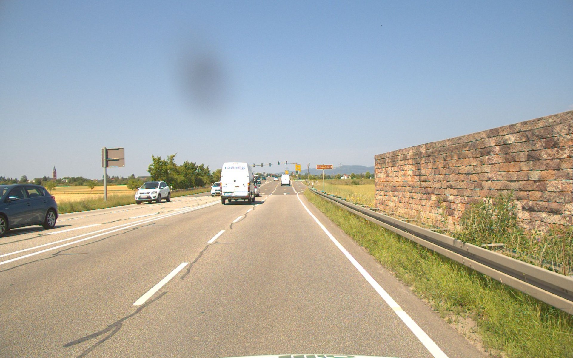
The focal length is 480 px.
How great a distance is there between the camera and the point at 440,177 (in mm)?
11595

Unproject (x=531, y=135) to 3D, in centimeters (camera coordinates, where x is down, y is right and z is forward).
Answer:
(-62, 386, 775)

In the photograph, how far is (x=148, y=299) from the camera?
6181 millimetres

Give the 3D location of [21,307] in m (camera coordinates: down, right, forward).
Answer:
(1.52, -3.28, 5.85)

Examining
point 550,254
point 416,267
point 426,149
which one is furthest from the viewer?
point 426,149

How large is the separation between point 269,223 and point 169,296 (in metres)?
11.3

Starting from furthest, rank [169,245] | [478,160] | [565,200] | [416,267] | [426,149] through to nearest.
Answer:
[426,149] > [169,245] > [478,160] > [416,267] > [565,200]

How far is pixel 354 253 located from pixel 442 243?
3.03m

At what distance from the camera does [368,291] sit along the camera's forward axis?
6734mm

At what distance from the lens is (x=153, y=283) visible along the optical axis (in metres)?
7.21

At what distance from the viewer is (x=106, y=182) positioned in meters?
47.6

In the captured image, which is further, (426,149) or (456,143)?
(426,149)

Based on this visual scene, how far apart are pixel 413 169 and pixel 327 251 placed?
14.1 ft

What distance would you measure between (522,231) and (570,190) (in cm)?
92

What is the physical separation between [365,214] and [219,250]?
16.9 feet

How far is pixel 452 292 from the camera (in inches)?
247

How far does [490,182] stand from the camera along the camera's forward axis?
9.04m

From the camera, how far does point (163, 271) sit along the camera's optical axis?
8.23 meters

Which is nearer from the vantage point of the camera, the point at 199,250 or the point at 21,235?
the point at 199,250

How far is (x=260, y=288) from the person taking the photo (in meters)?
7.05

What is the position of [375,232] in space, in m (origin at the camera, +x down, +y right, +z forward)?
(1.30, 2.05, 11.66)

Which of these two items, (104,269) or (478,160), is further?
(478,160)

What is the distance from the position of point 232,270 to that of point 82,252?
4.10 metres
